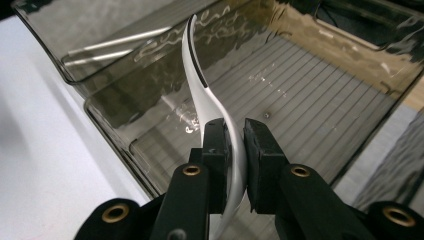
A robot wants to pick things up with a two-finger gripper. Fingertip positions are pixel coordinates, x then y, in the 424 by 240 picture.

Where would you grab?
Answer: [[97, 152], [130, 136]]

